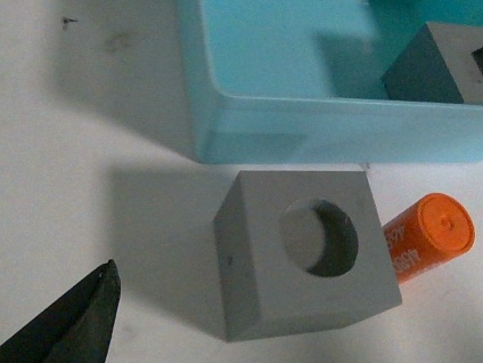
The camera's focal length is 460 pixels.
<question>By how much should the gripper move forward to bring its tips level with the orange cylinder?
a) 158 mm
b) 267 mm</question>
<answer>a) 158 mm</answer>
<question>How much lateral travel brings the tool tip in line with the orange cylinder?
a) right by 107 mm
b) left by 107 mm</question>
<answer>a) right by 107 mm</answer>
